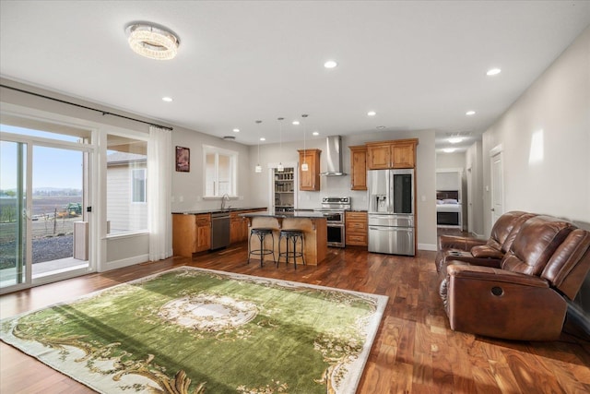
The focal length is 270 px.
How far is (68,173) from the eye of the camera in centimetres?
440

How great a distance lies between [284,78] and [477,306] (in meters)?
3.36

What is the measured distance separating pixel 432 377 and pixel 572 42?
3.51 m

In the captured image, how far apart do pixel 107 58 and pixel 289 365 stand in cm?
368

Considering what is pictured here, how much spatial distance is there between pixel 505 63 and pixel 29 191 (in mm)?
6539

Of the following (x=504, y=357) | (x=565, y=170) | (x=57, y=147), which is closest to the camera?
(x=504, y=357)

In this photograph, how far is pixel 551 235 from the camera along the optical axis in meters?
2.48

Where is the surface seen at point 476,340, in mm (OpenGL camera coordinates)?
(1633, -1296, -2443)

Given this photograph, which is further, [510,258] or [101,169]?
[101,169]

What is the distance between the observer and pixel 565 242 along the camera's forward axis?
2312mm

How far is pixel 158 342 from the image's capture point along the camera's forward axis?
2.39 metres

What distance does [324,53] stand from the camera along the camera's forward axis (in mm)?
2967

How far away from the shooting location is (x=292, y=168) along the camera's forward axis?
8.01 metres

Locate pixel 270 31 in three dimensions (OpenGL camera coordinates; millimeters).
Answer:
(-232, 1566, -2572)

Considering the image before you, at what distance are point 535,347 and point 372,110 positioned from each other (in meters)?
4.00

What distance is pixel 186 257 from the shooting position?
5.69m

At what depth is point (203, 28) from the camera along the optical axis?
251 centimetres

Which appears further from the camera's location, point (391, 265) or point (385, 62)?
point (391, 265)

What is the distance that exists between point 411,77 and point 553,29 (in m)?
1.37

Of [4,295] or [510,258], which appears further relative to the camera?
[4,295]

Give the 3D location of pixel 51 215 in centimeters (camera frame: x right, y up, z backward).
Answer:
(-379, -29, -422)

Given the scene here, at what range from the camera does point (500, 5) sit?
2.20 meters

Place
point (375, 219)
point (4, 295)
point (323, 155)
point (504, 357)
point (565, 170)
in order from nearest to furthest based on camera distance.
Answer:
point (504, 357) < point (565, 170) < point (4, 295) < point (375, 219) < point (323, 155)
